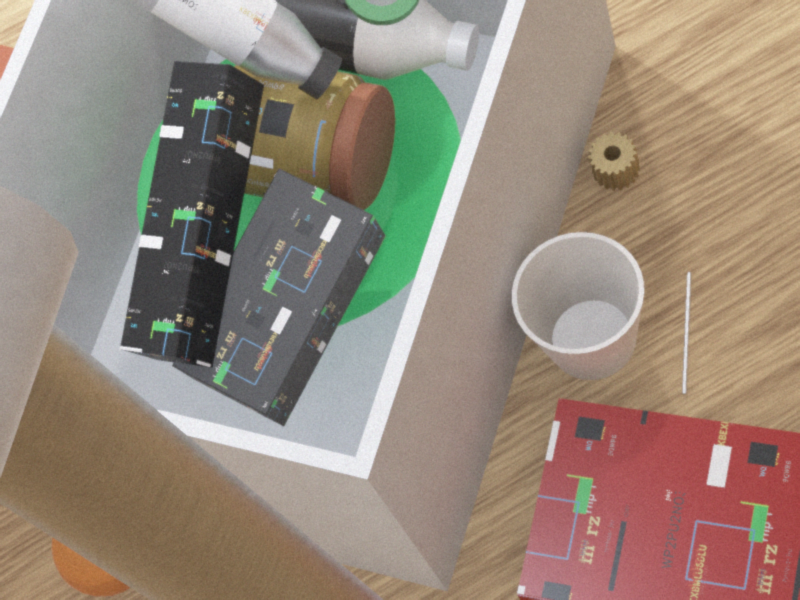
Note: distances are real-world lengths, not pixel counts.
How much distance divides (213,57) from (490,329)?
1.158ft

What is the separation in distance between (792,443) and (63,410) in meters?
0.712

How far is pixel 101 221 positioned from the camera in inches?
50.60

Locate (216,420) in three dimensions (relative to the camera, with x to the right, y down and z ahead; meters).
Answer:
(-0.122, 0.080, 1.269)

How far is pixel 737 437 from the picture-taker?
117.0 cm

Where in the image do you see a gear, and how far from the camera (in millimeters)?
(614,161), 1260 millimeters

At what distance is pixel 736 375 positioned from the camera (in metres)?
1.207

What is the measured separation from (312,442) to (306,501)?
165mm

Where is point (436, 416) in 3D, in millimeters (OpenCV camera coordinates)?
(21, 67, 1091)

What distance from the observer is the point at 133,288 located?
110.7cm

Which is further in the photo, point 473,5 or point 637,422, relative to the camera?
point 473,5

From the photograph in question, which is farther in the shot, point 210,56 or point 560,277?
point 210,56

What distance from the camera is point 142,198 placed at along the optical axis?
1.270m

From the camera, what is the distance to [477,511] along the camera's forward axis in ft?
3.960

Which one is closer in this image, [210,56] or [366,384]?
[366,384]

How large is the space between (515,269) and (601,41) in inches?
7.50

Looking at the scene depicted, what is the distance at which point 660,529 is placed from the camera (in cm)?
115.7

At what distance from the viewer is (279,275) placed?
1.133 m
